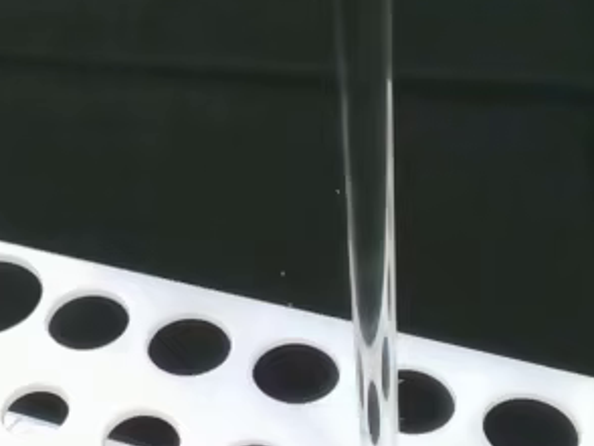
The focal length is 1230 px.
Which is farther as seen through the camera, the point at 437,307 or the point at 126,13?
the point at 126,13

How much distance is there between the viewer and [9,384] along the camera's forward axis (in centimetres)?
30.6

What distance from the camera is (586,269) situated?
0.471m

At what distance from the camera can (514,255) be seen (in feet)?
1.560

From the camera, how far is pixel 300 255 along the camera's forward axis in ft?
1.555

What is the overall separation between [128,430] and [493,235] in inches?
6.58

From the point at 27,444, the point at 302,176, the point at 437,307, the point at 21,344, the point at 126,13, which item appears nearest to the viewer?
the point at 27,444

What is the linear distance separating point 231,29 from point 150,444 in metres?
0.254

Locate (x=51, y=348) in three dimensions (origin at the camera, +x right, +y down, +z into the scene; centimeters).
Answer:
(-6.3, 3.3, 31.5)

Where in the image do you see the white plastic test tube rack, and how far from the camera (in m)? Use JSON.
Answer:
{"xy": [178, 420], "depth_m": 0.299}

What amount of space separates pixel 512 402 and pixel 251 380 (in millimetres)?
63

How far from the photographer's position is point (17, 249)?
1.128 feet

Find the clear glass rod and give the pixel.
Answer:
(360, 128)

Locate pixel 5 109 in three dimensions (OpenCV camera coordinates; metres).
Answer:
(-0.130, -0.051, 0.541)

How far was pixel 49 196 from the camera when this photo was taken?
19.59 inches

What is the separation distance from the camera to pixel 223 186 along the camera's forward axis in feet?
1.652

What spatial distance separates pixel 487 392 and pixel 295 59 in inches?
11.42

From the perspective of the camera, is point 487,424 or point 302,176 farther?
point 302,176

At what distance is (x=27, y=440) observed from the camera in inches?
11.53
